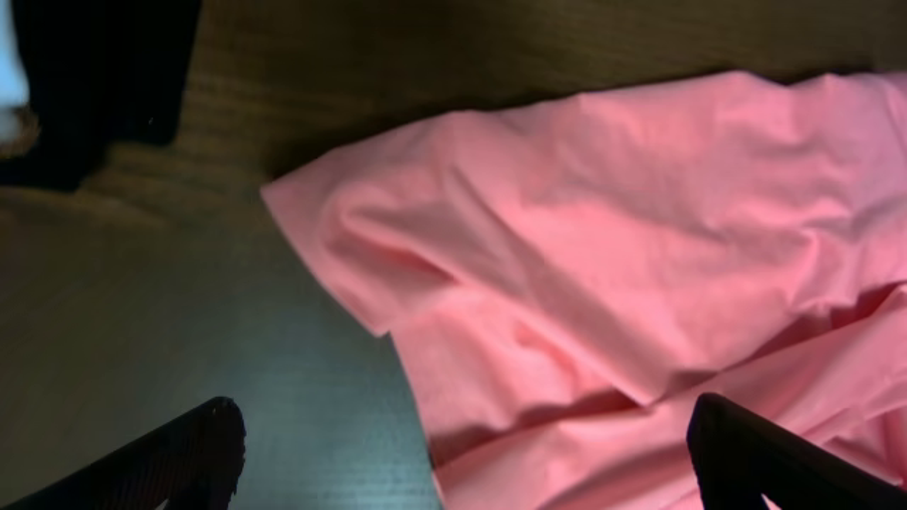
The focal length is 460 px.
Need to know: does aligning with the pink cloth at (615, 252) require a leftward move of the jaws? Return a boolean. false
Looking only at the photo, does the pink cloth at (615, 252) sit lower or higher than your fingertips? higher
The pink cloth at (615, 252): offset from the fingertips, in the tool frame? right: 9.1 cm, down: 4.2 cm and forward: 16.7 cm
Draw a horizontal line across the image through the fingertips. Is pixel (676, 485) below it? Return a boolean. true
